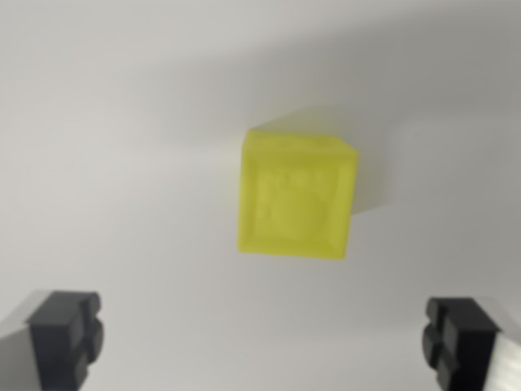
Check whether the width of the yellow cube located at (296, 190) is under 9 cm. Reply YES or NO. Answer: YES
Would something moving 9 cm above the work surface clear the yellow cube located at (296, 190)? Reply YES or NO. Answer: YES
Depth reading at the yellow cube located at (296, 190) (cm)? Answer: 19.7 cm
